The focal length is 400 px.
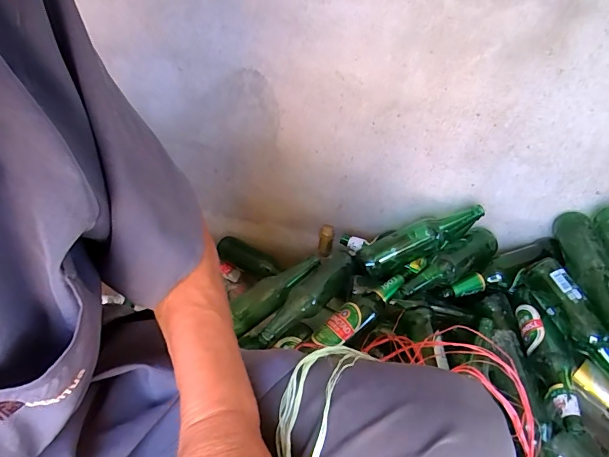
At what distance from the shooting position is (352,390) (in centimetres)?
31.7

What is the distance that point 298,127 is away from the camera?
838 mm

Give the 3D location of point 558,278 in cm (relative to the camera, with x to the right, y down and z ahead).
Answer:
(43.2, 8.6, 63.8)

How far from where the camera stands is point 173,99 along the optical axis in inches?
35.18

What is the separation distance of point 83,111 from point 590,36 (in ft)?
2.353

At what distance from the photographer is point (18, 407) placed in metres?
0.247

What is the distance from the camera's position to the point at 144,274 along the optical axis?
31.1 cm

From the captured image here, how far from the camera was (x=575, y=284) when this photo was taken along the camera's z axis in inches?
24.67

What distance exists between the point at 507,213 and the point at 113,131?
752 mm

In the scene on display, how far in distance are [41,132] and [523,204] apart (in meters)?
0.790

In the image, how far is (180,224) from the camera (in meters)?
0.337

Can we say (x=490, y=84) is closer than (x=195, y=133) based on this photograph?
Yes

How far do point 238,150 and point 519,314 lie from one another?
0.672m

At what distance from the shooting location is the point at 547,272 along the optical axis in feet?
2.200

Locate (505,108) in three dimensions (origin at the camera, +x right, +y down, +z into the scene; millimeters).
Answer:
(360, -214, 678)

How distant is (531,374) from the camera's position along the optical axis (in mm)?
644

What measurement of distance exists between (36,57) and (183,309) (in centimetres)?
20.1

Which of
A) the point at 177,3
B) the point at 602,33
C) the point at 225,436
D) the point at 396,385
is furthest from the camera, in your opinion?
the point at 177,3

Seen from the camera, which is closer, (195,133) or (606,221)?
(606,221)

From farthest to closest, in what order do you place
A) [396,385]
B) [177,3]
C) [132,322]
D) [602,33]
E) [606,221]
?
[177,3], [606,221], [602,33], [132,322], [396,385]

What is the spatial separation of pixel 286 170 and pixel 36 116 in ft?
2.345

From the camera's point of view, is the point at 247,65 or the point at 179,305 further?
the point at 247,65

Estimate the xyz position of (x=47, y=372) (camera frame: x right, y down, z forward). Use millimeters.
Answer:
(-132, 75, 220)
